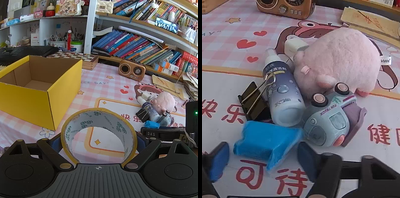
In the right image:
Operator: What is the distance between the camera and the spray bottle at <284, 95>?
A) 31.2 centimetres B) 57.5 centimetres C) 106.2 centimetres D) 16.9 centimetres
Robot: D) 16.9 centimetres
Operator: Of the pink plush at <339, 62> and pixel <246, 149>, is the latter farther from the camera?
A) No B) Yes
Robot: A) No
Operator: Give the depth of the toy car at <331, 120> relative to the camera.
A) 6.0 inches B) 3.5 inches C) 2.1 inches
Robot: A) 6.0 inches
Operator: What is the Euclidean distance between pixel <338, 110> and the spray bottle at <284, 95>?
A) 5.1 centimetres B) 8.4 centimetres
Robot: A) 5.1 centimetres
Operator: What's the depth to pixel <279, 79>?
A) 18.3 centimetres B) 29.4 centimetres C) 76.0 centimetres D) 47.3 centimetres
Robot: A) 18.3 centimetres
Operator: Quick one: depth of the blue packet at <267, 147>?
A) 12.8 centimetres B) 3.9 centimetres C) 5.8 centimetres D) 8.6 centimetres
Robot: A) 12.8 centimetres
